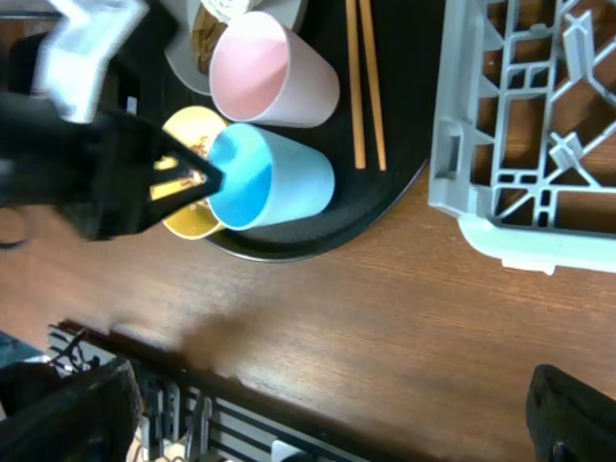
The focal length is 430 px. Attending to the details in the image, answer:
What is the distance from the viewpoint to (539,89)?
26.2 centimetres

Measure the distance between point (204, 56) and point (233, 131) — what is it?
0.172m

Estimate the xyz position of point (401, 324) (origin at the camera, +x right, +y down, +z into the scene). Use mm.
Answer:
(75, 74, 343)

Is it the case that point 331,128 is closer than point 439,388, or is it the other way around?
point 439,388

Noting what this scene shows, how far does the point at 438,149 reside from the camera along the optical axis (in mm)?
217

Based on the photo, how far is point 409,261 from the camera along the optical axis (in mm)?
336

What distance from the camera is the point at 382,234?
1.143 ft

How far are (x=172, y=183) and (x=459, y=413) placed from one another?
26.7 centimetres

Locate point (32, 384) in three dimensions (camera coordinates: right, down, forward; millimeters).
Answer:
(-261, 146, 423)

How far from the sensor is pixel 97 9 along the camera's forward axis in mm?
229

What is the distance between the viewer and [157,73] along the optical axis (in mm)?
485

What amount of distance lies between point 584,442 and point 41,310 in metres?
0.779

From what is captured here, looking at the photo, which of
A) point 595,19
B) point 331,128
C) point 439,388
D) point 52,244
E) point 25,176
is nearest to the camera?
point 25,176

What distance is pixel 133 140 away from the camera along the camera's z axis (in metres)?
0.244

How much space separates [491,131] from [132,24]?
0.745ft

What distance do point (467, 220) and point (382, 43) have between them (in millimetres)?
162

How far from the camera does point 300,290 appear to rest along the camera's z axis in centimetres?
39.9

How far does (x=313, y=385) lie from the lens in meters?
0.395

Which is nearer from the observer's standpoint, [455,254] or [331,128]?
[455,254]

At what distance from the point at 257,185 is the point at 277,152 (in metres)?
0.039

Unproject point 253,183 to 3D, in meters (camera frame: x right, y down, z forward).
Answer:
(-0.041, -0.036, 0.330)

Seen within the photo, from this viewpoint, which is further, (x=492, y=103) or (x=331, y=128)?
(x=331, y=128)

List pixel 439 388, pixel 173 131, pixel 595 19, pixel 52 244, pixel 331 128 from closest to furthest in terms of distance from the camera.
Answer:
pixel 595 19
pixel 439 388
pixel 331 128
pixel 173 131
pixel 52 244
